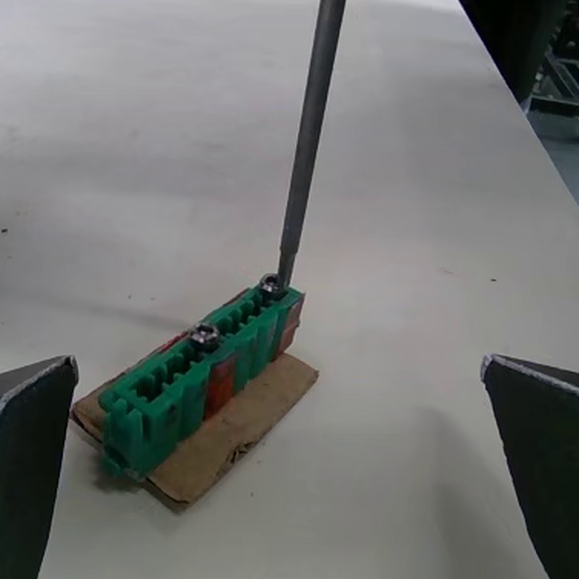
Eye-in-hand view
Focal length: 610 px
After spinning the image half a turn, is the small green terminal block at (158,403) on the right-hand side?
Yes
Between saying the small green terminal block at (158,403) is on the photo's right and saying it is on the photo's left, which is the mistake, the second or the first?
The first
